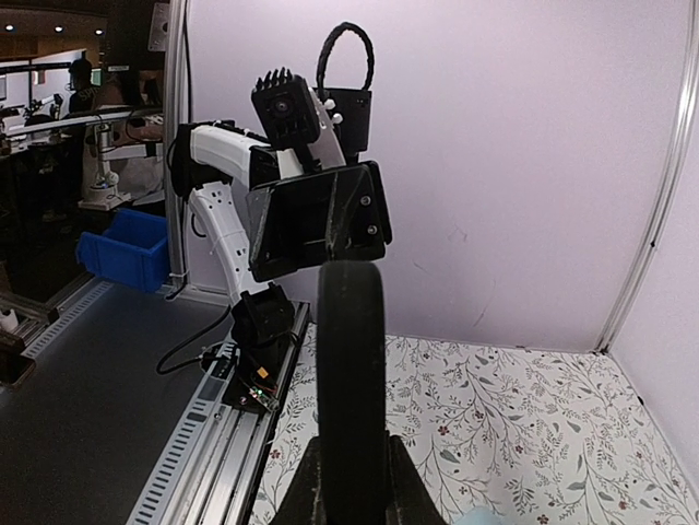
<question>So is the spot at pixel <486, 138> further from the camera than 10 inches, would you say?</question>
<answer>Yep</answer>
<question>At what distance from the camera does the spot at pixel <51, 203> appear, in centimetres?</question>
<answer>~284.0 centimetres</answer>
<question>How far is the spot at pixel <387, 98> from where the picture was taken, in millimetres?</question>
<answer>~606 millimetres</answer>
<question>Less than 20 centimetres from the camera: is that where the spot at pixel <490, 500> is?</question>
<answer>Nope</answer>
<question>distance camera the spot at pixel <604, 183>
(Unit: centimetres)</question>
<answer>~62.3 centimetres</answer>
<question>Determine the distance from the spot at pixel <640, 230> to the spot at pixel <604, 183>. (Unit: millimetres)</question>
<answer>~160 millimetres</answer>
